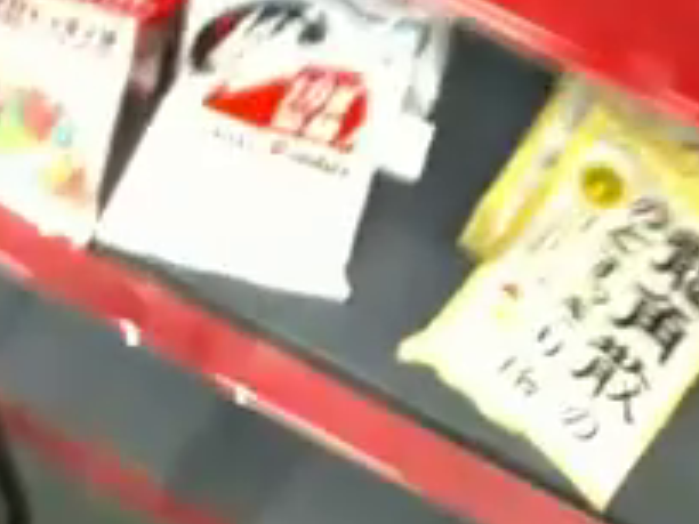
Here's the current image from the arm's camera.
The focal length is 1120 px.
Give the depth of the white packet seen at (279,118) relative to the camera. A rough figure will do. Tell me briefly.
Answer:
The depth of the white packet seen at (279,118) is 0.60 m.
Camera-to-pixel (63,8) range? A rough figure will do. Tell me briefly.
Answer:
Pixel (63,8) appears at a camera distance of 0.61 m.
what is distance of pixel (265,176) to the camera
A rough figure will do. Tell me briefly.
Answer:
Seen from the camera, pixel (265,176) lies at a depth of 0.60 m.
